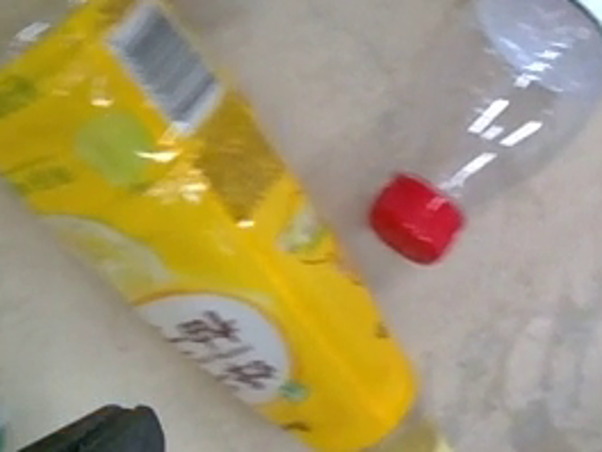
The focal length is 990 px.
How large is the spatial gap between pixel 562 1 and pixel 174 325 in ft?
0.57

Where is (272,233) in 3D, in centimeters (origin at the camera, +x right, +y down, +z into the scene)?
(-0.7, 0.2, 29.0)

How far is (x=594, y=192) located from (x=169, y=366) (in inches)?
8.05

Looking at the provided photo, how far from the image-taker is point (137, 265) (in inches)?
11.21

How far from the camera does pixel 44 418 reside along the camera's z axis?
0.33m

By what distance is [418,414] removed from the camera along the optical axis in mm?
372

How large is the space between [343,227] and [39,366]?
116mm

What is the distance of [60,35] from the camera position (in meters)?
0.25

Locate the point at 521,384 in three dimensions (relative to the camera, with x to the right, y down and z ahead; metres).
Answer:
(0.096, 0.069, 0.418)

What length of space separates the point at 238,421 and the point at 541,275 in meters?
0.15

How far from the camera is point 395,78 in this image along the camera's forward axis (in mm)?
381

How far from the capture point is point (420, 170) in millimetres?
350

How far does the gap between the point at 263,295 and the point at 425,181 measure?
0.08 m

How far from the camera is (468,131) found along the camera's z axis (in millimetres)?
347

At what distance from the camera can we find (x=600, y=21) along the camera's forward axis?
344mm

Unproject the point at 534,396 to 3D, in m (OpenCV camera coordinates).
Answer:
(0.103, 0.075, 0.422)

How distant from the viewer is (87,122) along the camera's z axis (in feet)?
0.86

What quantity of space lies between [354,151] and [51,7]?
141mm
